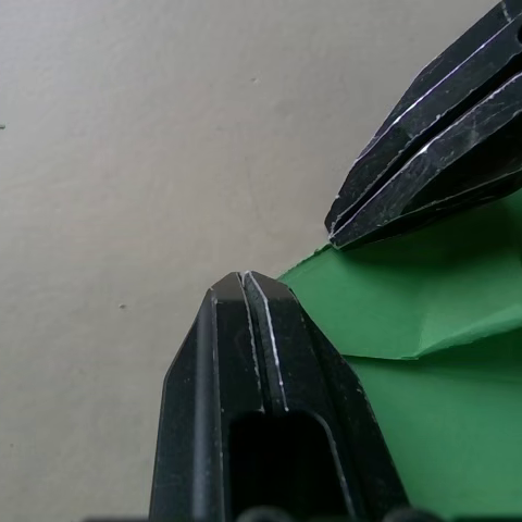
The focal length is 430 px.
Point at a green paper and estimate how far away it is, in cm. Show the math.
Location: (440, 287)
Endpoints: (393, 239), (425, 353)
Apparent size = sqrt((425 - 393)^2 + (353 - 239)^2) = 118 px
True size: about 2.8 cm
Depth = focal length * true size / apparent size = 430 * 2.8 / 118 = 10.2 cm
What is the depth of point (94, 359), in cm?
9.3
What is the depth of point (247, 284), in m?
0.093
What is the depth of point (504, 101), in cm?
7.9
